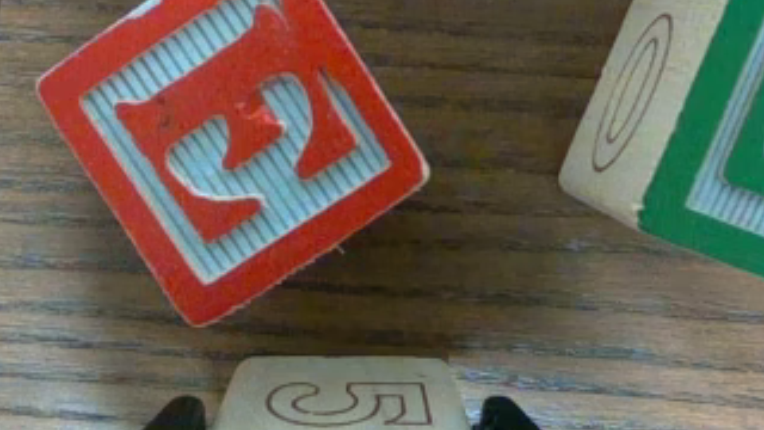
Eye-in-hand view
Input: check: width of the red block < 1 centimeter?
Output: nope
